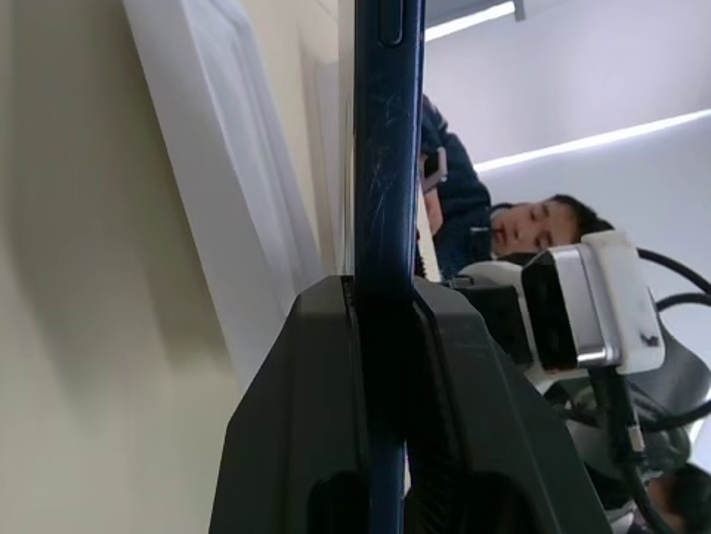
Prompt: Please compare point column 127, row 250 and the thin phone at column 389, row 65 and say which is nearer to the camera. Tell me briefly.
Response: The thin phone at column 389, row 65, it seems.

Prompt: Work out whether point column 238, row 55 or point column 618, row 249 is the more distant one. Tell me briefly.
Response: Looks like point column 238, row 55.

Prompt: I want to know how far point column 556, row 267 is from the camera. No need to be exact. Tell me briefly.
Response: Point column 556, row 267 sits about 23 cm away.

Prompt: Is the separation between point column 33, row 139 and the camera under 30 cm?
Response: yes

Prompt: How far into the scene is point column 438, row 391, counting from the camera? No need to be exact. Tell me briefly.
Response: About 7 cm from the camera.

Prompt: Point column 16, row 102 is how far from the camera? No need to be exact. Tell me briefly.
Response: 14 cm from the camera.

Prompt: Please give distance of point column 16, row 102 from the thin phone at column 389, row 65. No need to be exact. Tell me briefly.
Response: My estimate is 12 cm.

